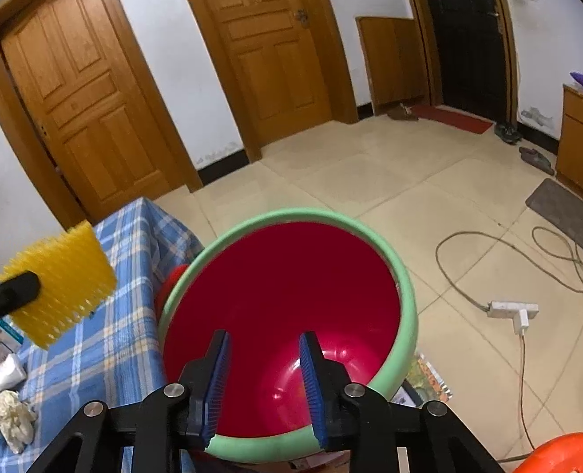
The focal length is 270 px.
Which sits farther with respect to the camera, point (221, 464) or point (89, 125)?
point (89, 125)

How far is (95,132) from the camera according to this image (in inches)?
55.46

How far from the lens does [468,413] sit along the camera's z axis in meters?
0.459

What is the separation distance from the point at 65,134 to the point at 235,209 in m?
1.359

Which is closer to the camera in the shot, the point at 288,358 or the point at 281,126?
the point at 288,358

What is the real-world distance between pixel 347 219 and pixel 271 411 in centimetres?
29.3

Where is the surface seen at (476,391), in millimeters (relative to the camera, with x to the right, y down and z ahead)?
(484, 369, 495)

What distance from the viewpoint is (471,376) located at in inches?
20.90

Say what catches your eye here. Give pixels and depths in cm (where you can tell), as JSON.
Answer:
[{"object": "bin", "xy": [407, 301], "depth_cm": 17.9}, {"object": "orange stool", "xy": [567, 465]}, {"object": "power strip", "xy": [511, 310]}]

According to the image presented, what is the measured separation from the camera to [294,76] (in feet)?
6.136

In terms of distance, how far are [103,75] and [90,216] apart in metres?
1.056

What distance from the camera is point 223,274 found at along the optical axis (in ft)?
1.033

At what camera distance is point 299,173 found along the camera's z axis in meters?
1.562

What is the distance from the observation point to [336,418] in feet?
0.215

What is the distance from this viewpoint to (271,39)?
64.22 inches

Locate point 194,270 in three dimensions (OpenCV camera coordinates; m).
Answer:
(-0.108, 0.037, 0.293)

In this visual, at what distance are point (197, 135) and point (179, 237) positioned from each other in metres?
1.336

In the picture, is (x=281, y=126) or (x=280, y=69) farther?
(x=281, y=126)
